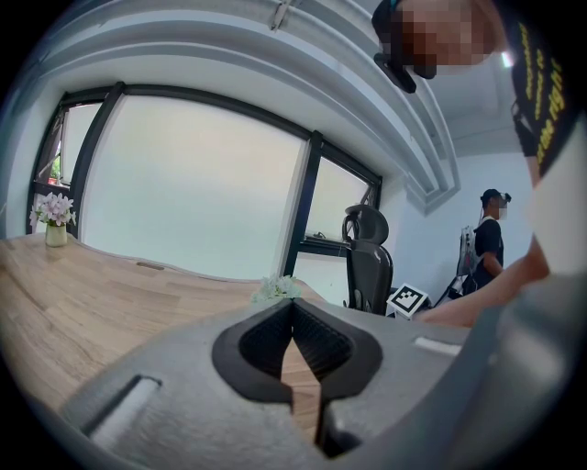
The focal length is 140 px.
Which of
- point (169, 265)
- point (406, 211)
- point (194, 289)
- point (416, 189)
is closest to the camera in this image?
point (194, 289)

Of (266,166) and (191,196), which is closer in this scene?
(191,196)

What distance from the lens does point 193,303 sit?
12.43 inches

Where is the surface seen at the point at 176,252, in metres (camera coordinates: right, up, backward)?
(-0.755, -0.119, -0.733)

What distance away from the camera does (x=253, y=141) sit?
0.86 m

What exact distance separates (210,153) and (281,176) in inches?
20.28

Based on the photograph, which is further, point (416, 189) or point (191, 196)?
point (416, 189)

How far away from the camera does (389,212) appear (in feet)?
4.12

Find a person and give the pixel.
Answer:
[486,249]

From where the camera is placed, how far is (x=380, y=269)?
38.0 cm

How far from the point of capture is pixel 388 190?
1.29 meters

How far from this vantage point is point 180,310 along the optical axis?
26.4 cm

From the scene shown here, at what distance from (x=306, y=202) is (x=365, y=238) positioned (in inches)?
21.17

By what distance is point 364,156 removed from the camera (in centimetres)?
110.1

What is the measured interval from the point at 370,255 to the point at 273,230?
27.96 inches

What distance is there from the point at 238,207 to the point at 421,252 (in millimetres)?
2429

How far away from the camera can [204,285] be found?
0.43 meters

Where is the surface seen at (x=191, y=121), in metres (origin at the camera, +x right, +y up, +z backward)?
(-0.691, 0.760, -0.648)
